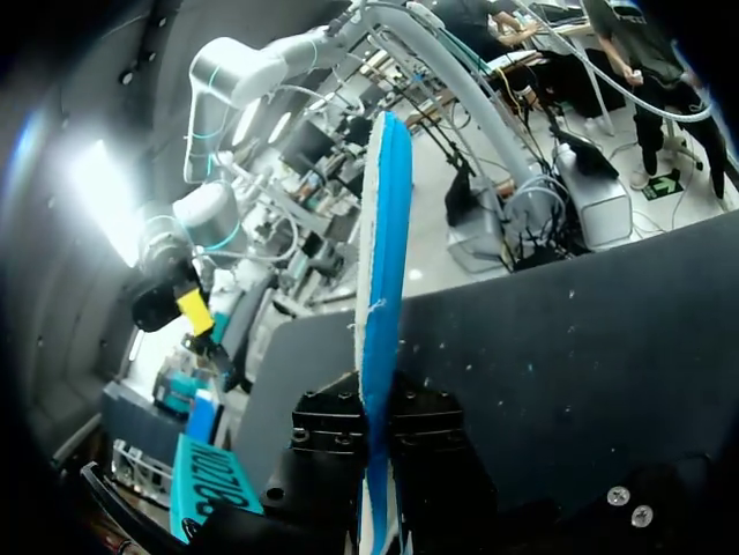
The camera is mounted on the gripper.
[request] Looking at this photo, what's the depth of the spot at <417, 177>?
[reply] 239.4cm
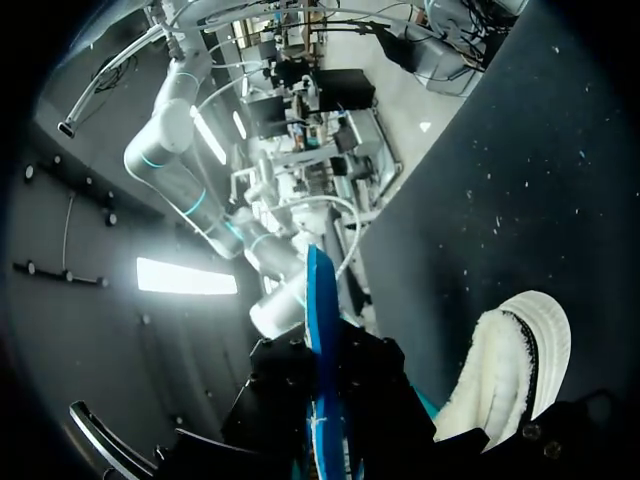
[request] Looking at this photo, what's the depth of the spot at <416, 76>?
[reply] 61.3cm
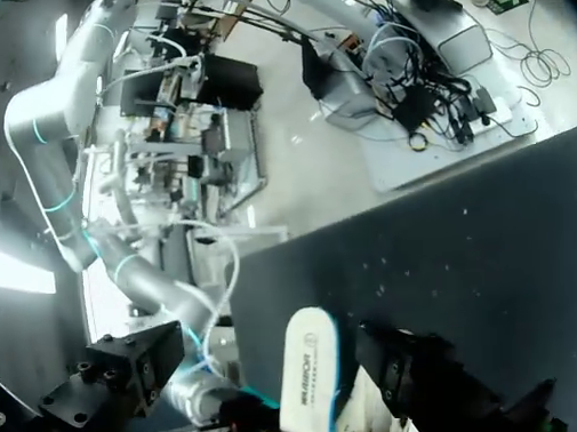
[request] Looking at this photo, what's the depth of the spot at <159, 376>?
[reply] 6.3cm
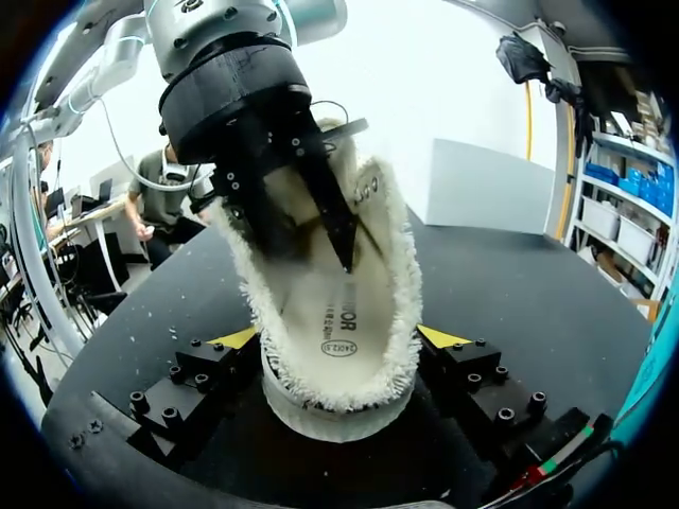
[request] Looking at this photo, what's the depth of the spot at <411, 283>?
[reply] 8.8cm
